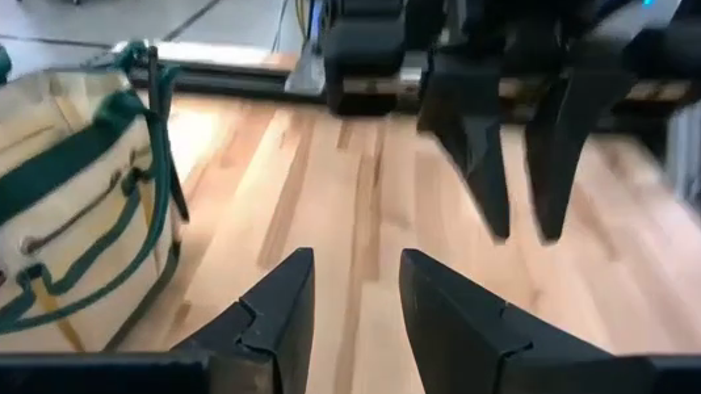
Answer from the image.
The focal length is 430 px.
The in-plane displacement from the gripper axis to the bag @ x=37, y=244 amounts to 143 millimetres to the left and 36 millimetres down.
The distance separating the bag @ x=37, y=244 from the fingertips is 168 millimetres.
